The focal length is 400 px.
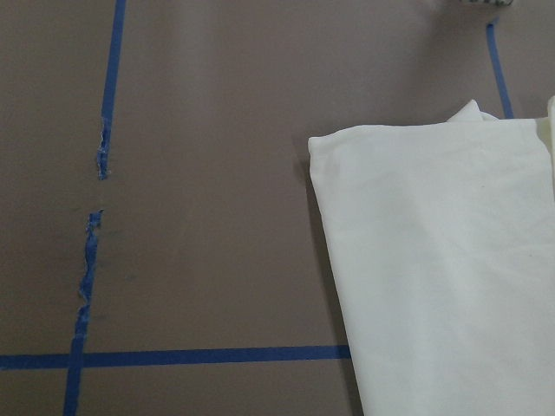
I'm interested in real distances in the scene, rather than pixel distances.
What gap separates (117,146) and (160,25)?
0.449 ft

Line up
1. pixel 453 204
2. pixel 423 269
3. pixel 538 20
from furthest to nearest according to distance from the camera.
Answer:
pixel 538 20 → pixel 453 204 → pixel 423 269

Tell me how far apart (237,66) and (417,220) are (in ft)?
0.736

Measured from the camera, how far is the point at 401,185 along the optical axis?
371 millimetres

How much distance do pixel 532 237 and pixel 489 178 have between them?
66 mm

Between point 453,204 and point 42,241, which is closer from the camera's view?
point 42,241

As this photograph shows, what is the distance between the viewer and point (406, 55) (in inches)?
16.75

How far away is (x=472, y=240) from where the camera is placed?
36.2 centimetres

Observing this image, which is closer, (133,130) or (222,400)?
(222,400)

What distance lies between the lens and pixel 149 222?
33.0cm

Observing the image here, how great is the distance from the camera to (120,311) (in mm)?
304

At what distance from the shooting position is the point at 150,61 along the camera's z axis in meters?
0.380

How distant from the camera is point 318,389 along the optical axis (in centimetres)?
30.3

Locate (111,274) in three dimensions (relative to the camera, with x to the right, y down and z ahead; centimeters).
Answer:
(-12.9, 5.0, 31.2)

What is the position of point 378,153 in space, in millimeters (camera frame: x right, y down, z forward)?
(94, -53, 377)

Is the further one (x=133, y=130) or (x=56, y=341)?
(x=133, y=130)

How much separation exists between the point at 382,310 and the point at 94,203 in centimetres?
24.9

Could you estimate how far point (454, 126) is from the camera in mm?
399

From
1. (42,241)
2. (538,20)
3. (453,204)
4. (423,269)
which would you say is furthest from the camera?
(538,20)

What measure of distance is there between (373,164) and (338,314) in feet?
0.461

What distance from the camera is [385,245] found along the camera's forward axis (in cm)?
34.9

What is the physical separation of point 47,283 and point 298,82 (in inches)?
11.05

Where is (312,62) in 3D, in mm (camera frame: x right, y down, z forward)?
(35, -148, 406)
